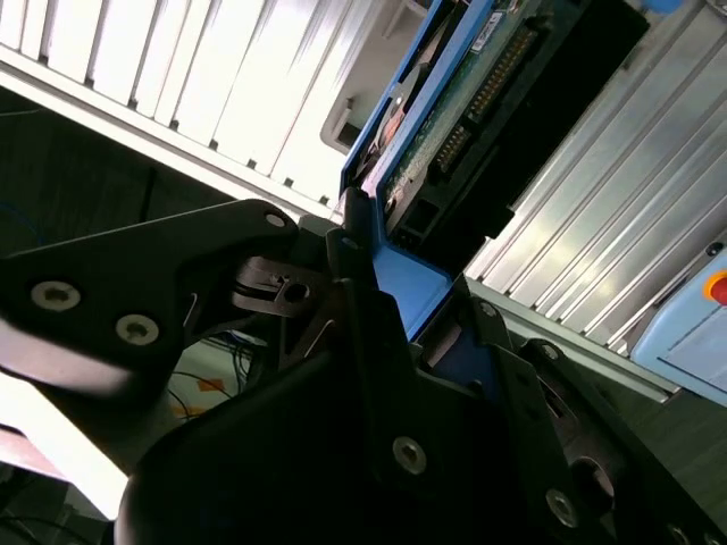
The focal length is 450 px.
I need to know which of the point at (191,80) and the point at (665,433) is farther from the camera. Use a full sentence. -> Between the point at (191,80) and the point at (665,433), the object deeper in the scene is the point at (665,433).
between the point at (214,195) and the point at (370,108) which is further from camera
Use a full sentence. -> Comparing the point at (214,195) with the point at (370,108), the object at greater depth is the point at (214,195).
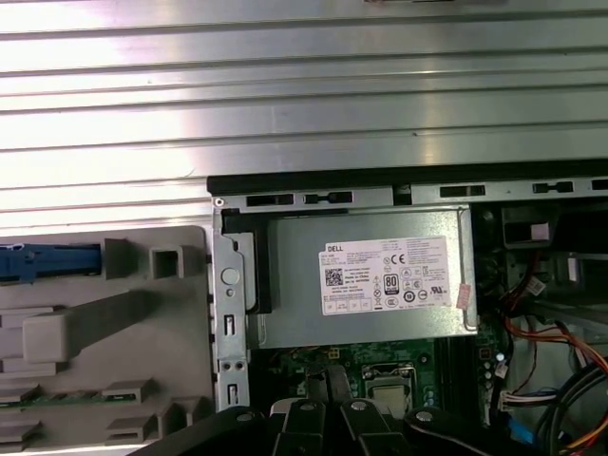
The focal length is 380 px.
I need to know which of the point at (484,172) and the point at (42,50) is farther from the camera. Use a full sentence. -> Between the point at (484,172) and the point at (42,50), the object deeper in the scene is the point at (42,50).
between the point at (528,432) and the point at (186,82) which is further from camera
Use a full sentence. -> Comparing the point at (528,432) with the point at (186,82), the object at greater depth is the point at (186,82).
